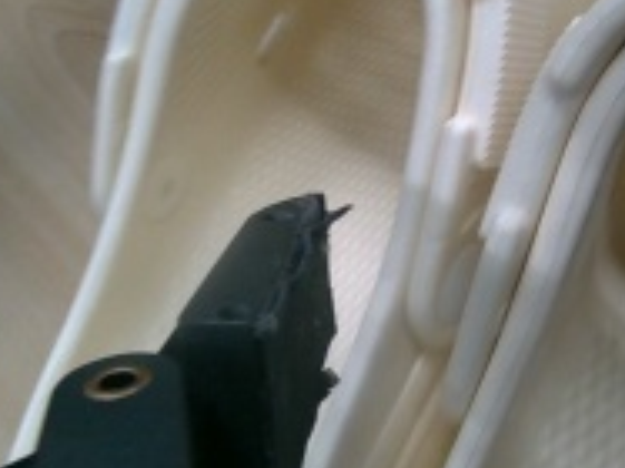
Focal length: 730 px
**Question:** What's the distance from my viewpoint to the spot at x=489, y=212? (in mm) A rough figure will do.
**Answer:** 103 millimeters

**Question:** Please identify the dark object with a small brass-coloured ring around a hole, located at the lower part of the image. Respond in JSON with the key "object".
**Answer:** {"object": "gripper"}

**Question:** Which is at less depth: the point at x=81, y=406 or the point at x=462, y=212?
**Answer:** the point at x=81, y=406

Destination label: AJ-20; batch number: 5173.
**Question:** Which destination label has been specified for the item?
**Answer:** The specified destination label is AJ-20.

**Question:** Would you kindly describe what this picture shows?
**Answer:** The picture shows a close view of pale, cream-coloured moulded items with raised rims and textured inner surfaces, with a dark device in front of them.

